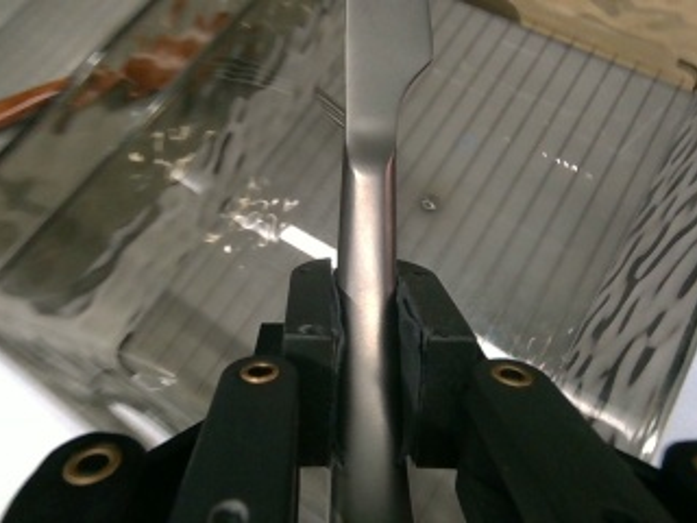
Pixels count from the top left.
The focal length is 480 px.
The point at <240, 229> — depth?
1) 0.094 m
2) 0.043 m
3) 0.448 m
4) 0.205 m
4)
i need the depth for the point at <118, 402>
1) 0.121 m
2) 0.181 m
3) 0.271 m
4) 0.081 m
2)
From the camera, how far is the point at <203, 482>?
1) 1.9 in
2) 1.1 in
1)
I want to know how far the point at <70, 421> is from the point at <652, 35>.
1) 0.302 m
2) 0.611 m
1)
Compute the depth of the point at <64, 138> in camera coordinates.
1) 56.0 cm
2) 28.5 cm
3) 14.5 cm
3)
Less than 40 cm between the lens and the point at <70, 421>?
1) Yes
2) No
1)
